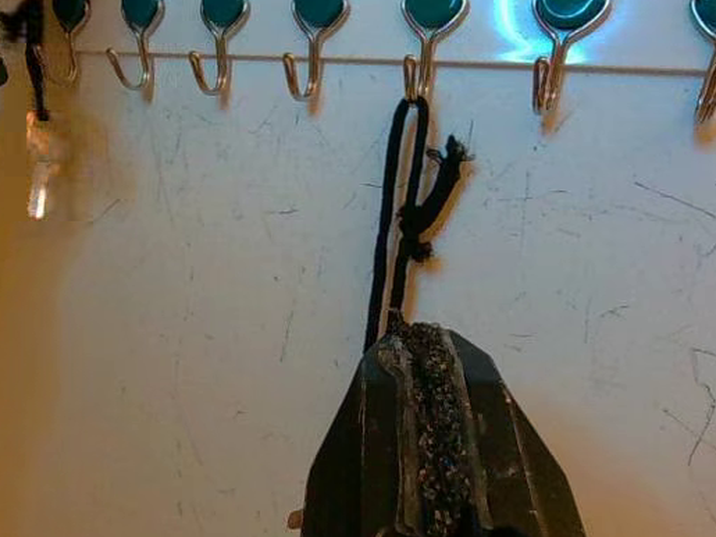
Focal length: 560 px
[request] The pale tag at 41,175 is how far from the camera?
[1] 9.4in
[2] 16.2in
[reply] 1
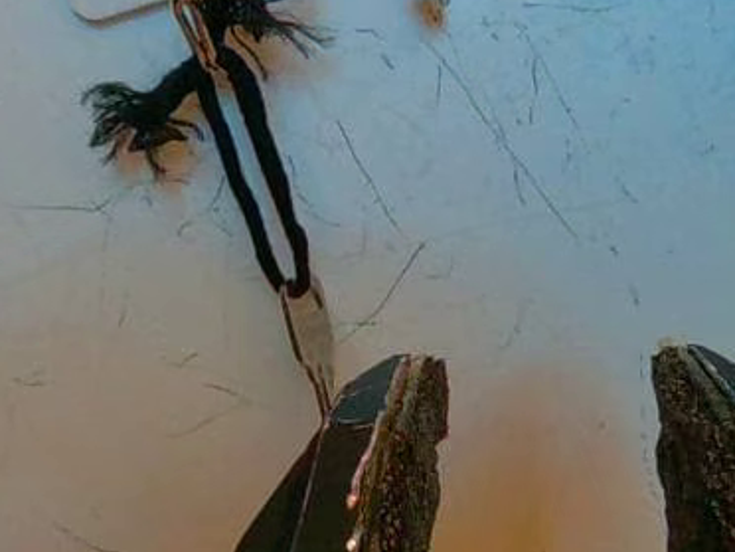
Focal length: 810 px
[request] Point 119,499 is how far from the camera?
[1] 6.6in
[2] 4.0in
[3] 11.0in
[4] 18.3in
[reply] 1
